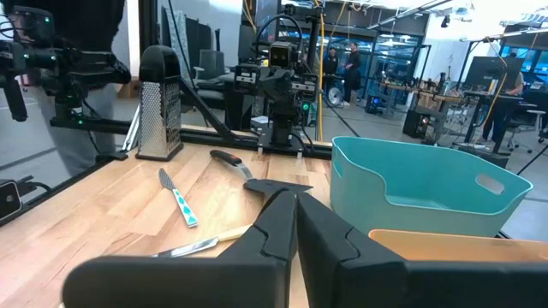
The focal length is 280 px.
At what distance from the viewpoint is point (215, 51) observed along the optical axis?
4.816 meters

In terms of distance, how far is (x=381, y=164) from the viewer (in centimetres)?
54.5

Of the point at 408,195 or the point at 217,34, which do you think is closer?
the point at 408,195

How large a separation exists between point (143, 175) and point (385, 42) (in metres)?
6.299

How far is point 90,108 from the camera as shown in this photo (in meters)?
0.796

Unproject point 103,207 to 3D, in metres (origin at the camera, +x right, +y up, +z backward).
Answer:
(-0.258, -0.080, -0.422)

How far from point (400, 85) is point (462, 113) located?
4.538 ft

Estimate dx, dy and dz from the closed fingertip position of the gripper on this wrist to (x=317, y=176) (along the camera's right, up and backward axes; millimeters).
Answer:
(96, -30, -530)

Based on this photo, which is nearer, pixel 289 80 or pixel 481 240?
pixel 481 240

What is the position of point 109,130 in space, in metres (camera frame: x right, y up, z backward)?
(-0.451, 0.070, -0.767)

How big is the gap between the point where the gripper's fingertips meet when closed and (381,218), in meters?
0.329

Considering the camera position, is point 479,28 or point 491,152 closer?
point 491,152

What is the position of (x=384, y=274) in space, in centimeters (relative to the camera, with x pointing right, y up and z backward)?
(1.7, -1.8, -4.1)

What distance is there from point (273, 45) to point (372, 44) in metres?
6.024

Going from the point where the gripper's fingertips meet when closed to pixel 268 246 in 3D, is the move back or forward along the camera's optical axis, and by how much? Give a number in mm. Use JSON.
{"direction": "back", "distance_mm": 46}

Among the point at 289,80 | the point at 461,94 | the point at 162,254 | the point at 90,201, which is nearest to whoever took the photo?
the point at 162,254

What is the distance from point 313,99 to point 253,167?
20.8 cm

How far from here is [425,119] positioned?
485.9cm

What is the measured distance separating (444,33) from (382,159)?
618.5 centimetres

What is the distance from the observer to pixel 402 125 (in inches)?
222.57

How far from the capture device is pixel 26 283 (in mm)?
280

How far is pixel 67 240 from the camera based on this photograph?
344mm

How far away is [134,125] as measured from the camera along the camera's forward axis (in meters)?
0.686

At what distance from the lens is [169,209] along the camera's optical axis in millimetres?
441

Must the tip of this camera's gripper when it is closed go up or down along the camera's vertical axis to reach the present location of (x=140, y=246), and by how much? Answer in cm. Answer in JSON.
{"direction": "down", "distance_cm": 9.8}

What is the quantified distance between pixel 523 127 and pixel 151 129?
6366mm

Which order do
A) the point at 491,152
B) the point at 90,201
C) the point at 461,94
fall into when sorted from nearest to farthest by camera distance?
1. the point at 90,201
2. the point at 491,152
3. the point at 461,94
